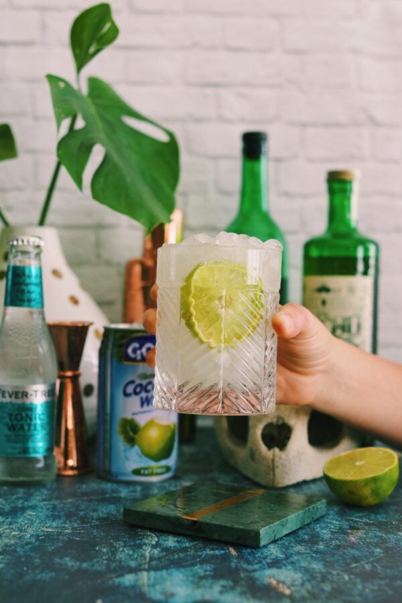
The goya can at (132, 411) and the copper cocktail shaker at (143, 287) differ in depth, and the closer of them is the goya can.
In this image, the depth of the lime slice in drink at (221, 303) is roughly 70.5 centimetres.
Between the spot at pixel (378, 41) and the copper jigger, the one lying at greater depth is the spot at pixel (378, 41).
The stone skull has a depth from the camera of 84.4 centimetres.
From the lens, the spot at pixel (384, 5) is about 112.6 centimetres away.
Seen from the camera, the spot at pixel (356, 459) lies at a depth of 81.2 centimetres.
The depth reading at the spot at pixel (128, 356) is 84.1 centimetres.
